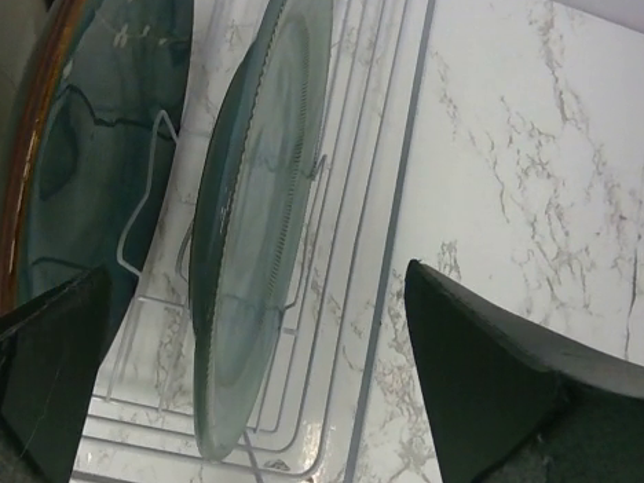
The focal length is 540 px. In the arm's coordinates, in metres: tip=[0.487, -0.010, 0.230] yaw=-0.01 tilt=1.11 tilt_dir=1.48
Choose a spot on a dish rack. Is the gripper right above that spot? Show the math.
Dish rack: pixel (288, 472)
Going straight down, the gripper lands at: (205, 313)
Offset right in the image ~ 0.055 m
Offset up in the image ~ -0.100 m
Image right, in the arm's axes = (cos(yaw), sin(yaw)) = (cos(-0.01), sin(-0.01)) = (1.000, -0.010)
Image up, in the arm's axes = (-sin(yaw), cos(yaw)) = (0.010, 1.000)
Move = offset right * image right + offset up * image up = 0.055 * (1.000, -0.010) + (-0.100) * (0.010, 1.000) = (0.054, -0.101) m
Goal = tip + move = (0.487, -0.010) + (0.054, -0.101) = (0.541, -0.111) m
Length of the move = sqrt(0.054**2 + (-0.101)**2) = 0.115 m
Lined up (within 0.02 m)? 0.115 >= 0.02, so no
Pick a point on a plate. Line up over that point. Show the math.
Plate: pixel (108, 72)
Going straight down, the gripper lands at: (205, 313)
Offset right in the image ~ -0.054 m
Offset up in the image ~ 0.099 m
Image right, in the arm's axes = (cos(yaw), sin(yaw)) = (cos(-0.01), sin(-0.01)) = (1.000, -0.010)
Image up, in the arm's axes = (-sin(yaw), cos(yaw)) = (0.010, 1.000)
Move = offset right * image right + offset up * image up = -0.054 * (1.000, -0.010) + 0.099 * (0.010, 1.000) = (-0.053, 0.100) m
Goal = tip + move = (0.487, -0.010) + (-0.053, 0.100) = (0.434, 0.090) m
Length of the move = sqrt((-0.053)**2 + 0.100**2) = 0.113 m
Lined up before the move (within 0.02 m)? 0.113 >= 0.02, so no
